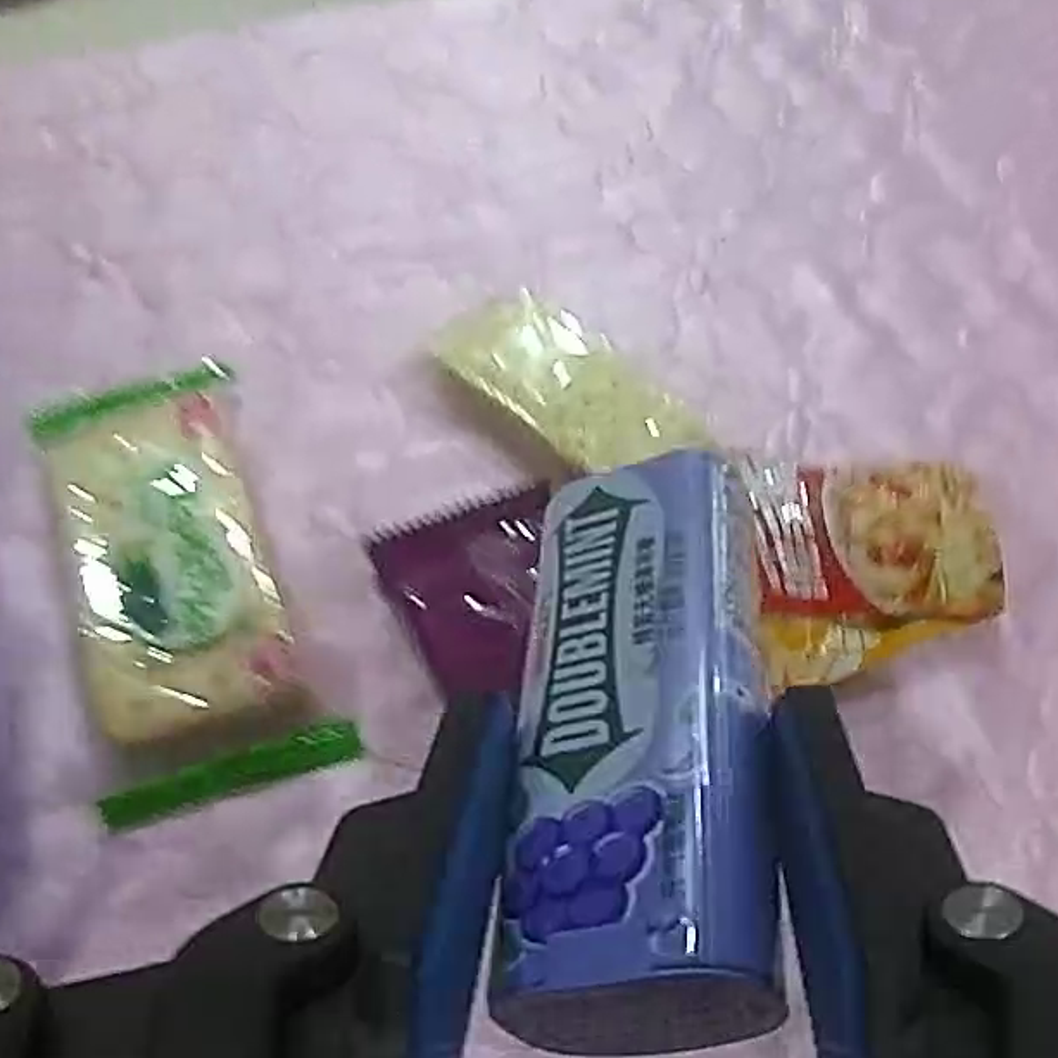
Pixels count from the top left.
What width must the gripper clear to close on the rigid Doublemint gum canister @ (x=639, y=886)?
27 mm
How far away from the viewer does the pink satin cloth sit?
404 mm
